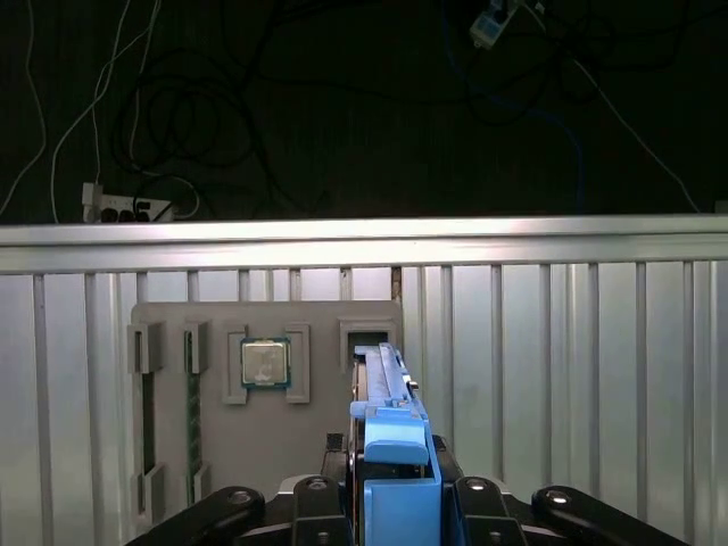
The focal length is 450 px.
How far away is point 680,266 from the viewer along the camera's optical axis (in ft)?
1.191

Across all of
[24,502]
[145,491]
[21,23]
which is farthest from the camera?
[21,23]

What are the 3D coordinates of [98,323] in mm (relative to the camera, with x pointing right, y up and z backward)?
(-208, -35, -349)

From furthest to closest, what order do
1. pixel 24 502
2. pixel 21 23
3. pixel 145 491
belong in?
pixel 21 23 → pixel 24 502 → pixel 145 491

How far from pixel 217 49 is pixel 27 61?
0.499 metres

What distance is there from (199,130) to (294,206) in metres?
0.318

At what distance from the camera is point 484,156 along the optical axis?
119.0 centimetres

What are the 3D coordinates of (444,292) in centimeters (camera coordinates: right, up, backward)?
(6.4, -1.1, -35.8)

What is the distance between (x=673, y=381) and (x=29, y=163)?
1.444m

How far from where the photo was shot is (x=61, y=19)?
1167 millimetres

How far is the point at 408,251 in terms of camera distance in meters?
0.356

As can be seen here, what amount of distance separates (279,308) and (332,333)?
4.5 cm

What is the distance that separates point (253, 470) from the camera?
0.345 meters

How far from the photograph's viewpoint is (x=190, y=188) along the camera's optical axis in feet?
3.851

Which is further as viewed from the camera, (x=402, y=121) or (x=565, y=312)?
(x=402, y=121)

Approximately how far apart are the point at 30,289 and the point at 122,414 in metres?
0.121

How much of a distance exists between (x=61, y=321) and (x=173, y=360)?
9.7 cm

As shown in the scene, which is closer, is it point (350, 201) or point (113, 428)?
point (113, 428)

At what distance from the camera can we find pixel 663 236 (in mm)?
361

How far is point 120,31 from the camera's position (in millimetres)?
1167

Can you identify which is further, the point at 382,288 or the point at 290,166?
the point at 290,166

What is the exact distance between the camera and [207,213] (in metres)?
1.176

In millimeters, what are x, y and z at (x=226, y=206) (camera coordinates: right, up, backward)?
(-359, 190, -1176)
